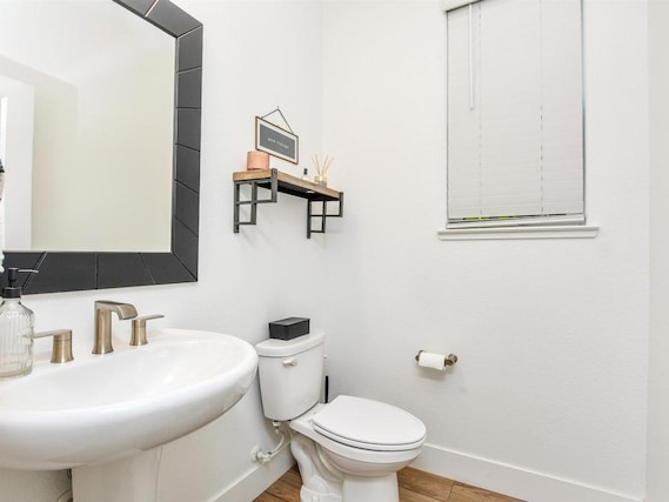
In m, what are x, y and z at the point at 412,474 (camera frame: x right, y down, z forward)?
(0.37, 1.07, 1.74)

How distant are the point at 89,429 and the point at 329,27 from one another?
2221mm

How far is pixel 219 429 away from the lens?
4.43 feet

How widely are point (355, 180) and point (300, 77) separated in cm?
61

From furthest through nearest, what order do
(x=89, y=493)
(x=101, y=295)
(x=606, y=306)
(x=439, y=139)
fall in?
1. (x=439, y=139)
2. (x=606, y=306)
3. (x=101, y=295)
4. (x=89, y=493)

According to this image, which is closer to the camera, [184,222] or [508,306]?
[184,222]

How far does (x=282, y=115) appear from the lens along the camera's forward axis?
68.3 inches

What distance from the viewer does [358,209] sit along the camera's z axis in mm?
1977

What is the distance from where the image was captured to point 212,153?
1.34 meters

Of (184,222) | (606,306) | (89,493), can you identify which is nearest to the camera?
(89,493)

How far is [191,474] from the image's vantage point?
4.07 feet

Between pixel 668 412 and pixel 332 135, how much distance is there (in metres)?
1.84

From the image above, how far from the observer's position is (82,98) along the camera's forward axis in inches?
38.8

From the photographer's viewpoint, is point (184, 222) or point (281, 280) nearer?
point (184, 222)

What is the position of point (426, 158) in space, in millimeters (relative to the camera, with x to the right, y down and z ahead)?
(457, -463, 1802)

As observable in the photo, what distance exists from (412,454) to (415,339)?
0.61 meters

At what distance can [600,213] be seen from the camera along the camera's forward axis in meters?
1.47

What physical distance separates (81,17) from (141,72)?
187 mm

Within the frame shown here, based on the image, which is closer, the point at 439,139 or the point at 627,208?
the point at 627,208

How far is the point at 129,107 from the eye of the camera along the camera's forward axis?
1.09 meters

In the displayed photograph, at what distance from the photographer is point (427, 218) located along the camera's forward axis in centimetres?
179

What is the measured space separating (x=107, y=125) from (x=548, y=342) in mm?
1817

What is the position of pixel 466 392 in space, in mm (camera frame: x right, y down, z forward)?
(616, 660, 1692)
